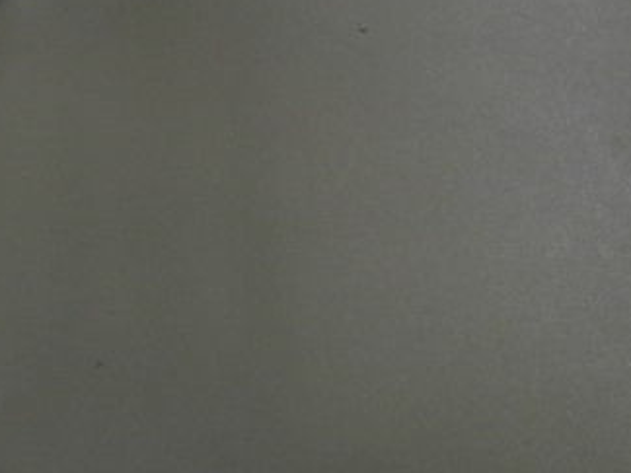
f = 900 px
estimated depth of the point at x=388, y=201:
35.0 centimetres
estimated depth of the point at x=133, y=271:
35.6 centimetres
estimated depth of the point at x=596, y=106:
35.3 centimetres
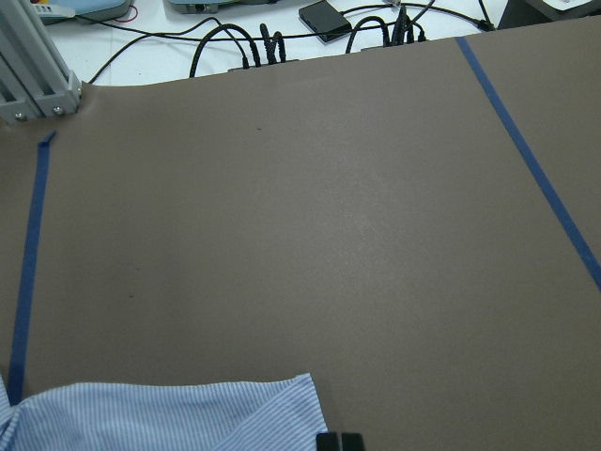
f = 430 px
estimated depth of the point at x=530, y=101:
39.5 centimetres
estimated depth of the point at x=342, y=318:
29.4 centimetres
estimated depth of the point at x=371, y=210:
33.8 centimetres
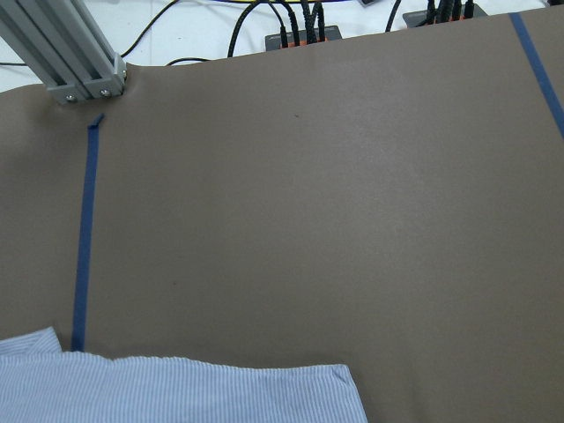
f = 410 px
estimated depth of the point at x=164, y=55:
54.4 centimetres
estimated depth of the point at x=263, y=205:
33.1 centimetres
estimated depth of the point at x=76, y=302:
31.3 centimetres
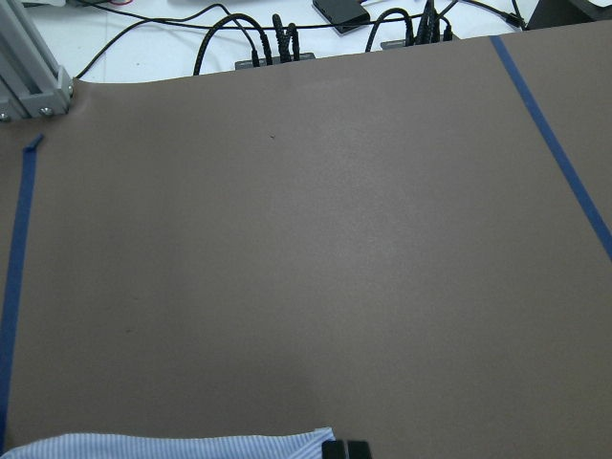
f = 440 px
estimated depth of the point at x=536, y=351:
27.0 centimetres
estimated depth of the point at x=214, y=247:
30.4 centimetres
estimated depth of the point at x=74, y=184:
32.9 centimetres
